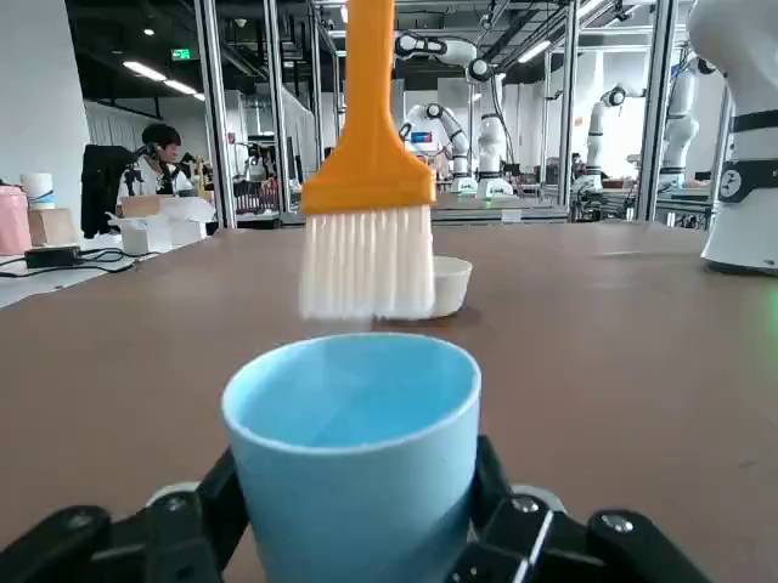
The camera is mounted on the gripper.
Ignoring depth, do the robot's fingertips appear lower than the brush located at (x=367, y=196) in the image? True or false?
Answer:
True.
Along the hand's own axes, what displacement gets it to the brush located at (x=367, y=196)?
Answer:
0.1 cm left, then 8.5 cm up, then 2.5 cm forward.
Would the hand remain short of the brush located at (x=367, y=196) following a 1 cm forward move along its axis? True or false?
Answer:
True.
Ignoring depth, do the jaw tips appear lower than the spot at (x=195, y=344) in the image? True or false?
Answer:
True.
